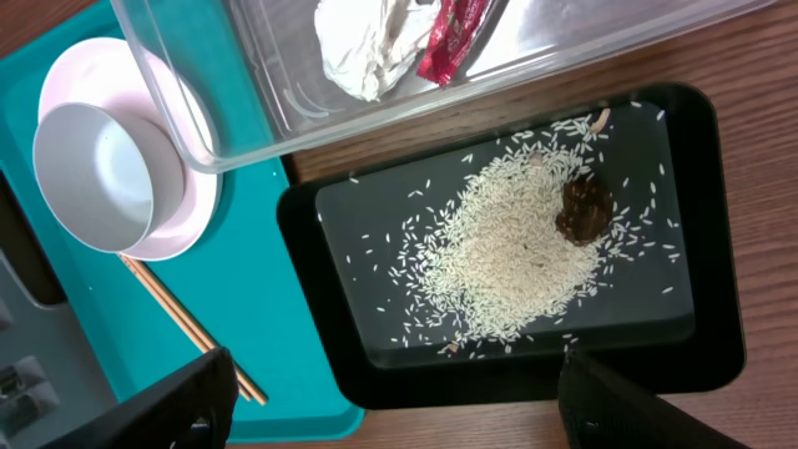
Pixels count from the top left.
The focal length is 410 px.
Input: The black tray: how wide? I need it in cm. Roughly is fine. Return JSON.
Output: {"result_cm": 19}
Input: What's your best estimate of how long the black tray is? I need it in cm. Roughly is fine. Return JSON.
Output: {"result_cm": 27}
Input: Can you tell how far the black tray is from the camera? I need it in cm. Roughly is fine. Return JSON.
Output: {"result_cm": 28}
